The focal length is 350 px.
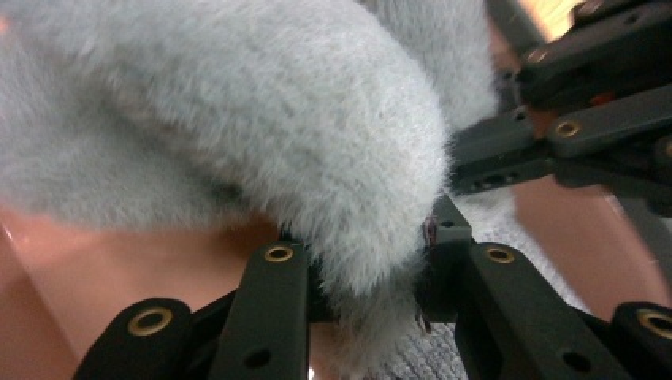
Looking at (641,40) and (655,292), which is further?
(655,292)

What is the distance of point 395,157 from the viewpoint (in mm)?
84

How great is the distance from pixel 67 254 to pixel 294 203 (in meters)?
0.108

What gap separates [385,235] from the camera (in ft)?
0.272

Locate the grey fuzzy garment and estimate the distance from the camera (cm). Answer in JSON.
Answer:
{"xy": [238, 135], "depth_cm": 8.3}

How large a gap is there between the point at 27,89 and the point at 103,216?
44 millimetres

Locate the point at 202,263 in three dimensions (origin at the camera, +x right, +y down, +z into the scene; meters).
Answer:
(-0.058, 0.032, 0.148)

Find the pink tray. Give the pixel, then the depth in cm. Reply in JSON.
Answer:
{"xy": [102, 268], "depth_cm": 13.8}

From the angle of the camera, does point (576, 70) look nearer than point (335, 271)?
No

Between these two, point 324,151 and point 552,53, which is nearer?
point 324,151

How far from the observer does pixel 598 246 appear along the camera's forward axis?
218 mm

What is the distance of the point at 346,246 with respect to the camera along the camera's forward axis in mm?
82

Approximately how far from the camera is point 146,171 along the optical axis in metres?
0.123

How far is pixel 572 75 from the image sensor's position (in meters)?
0.113

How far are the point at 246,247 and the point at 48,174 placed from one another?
0.076 m

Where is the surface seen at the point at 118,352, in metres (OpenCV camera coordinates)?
(-0.032, 0.024, 0.050)

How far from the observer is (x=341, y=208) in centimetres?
8.2

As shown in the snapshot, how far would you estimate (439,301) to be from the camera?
8.3 cm

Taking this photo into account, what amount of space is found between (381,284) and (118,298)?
0.387 feet
